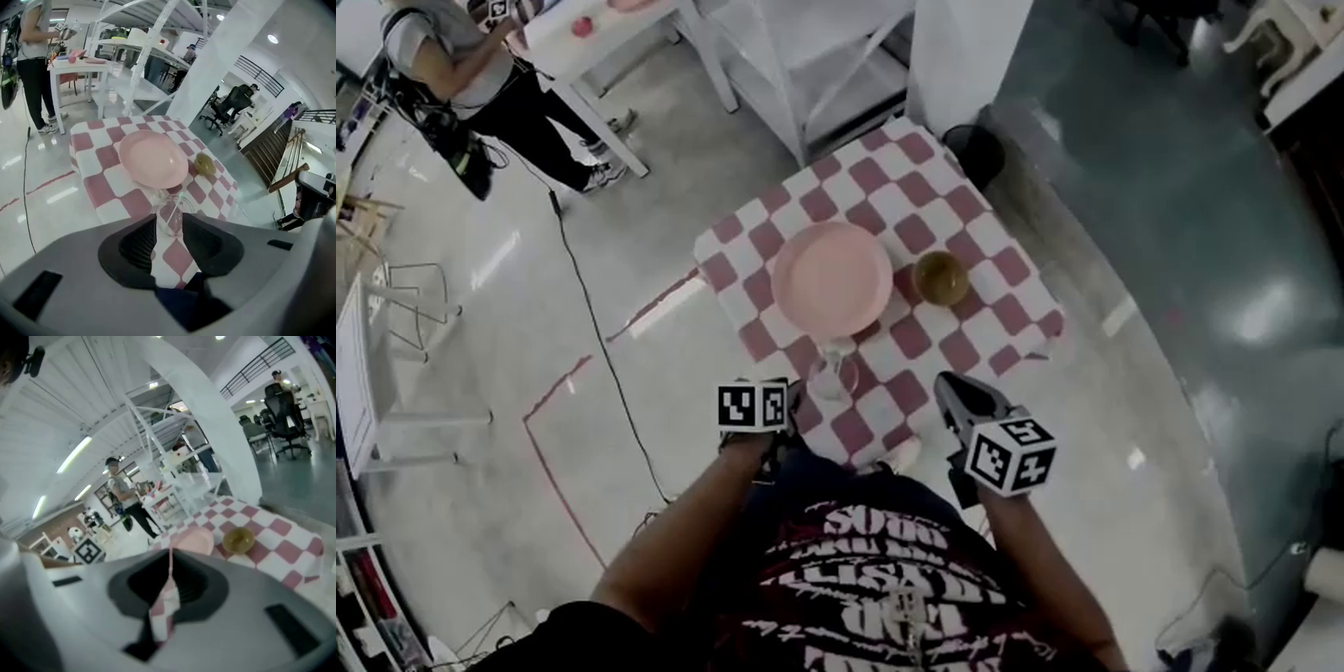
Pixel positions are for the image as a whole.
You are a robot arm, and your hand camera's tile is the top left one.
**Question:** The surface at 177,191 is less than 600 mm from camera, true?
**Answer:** yes

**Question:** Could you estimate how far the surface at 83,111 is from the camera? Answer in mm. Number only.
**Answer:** 1102

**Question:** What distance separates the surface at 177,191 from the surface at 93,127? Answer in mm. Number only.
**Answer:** 383

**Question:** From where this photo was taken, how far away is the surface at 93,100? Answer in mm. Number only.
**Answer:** 1273

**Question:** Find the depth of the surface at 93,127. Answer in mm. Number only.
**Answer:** 305

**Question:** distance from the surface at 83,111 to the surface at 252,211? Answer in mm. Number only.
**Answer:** 2980

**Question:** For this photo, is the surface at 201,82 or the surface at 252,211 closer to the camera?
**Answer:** surface at 201,82

